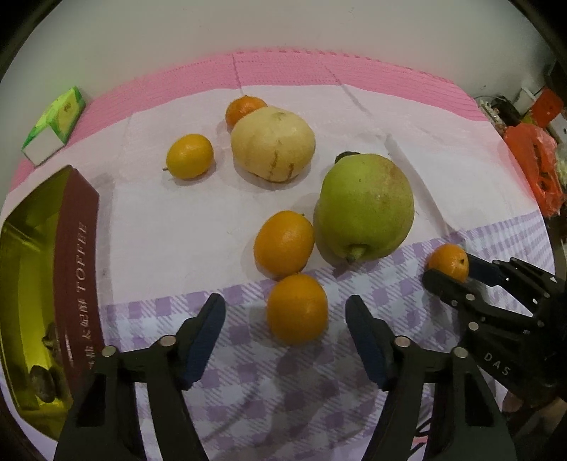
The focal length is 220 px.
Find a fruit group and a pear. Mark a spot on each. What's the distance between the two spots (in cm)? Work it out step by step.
Fruit group: at (296, 307), depth ≈ 10.6 cm
Pear: at (365, 207), depth ≈ 10.2 cm
Gap across the image ≈ 6.1 cm
Depth gap = 10.6 - 10.2 = 0.4 cm
Total distance = sqrt(gap across the image^2 + depth gap^2) = sqrt(6.1^2 + 0.4^2) = 6.1 cm
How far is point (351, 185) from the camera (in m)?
0.105
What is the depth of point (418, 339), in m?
0.131
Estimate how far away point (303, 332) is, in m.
0.104
